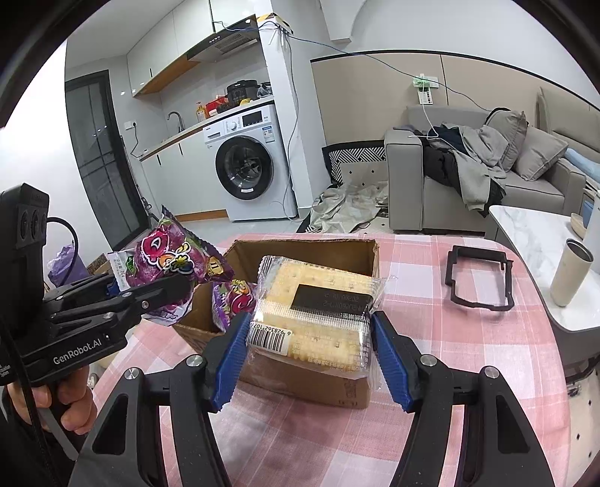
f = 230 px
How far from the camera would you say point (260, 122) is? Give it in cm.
138.8 centimetres
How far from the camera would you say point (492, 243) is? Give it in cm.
38.9 centimetres
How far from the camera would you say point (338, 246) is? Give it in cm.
28.9 centimetres
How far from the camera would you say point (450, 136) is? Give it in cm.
112.0 centimetres
